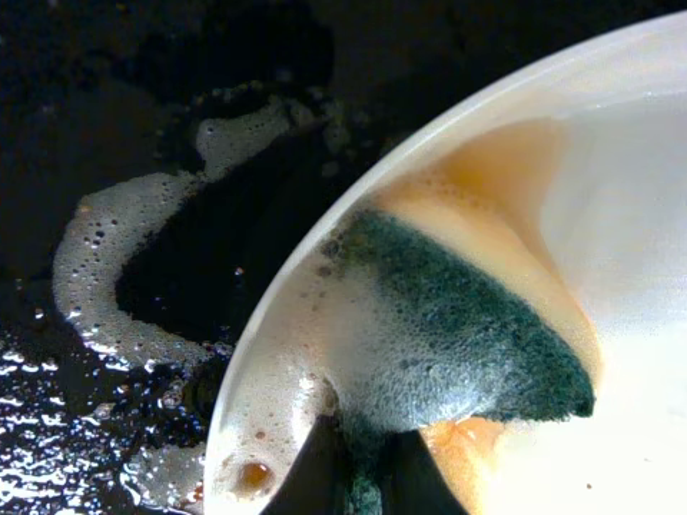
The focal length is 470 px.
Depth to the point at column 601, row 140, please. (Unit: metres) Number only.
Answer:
0.083
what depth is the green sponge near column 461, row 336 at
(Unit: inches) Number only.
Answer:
3.0
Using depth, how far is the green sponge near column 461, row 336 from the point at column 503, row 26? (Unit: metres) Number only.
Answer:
0.056
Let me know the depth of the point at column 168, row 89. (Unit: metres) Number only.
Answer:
0.077
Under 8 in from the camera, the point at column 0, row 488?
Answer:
yes
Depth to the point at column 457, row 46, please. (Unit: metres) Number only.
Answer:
0.082
